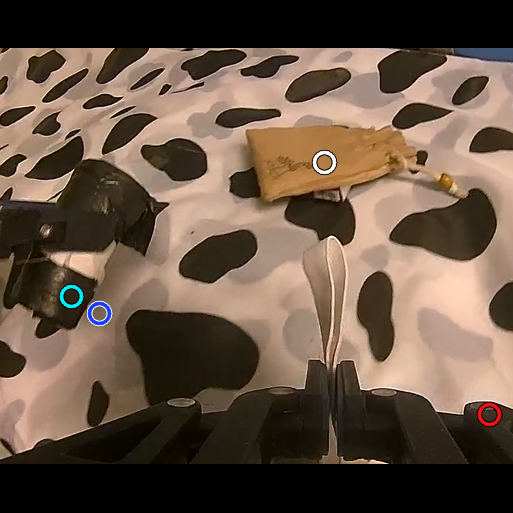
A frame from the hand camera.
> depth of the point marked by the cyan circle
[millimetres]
210
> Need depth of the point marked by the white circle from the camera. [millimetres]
348
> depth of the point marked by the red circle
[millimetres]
79
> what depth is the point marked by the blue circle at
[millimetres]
341
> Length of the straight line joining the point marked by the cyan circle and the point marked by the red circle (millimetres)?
189
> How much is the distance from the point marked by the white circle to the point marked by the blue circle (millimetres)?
210
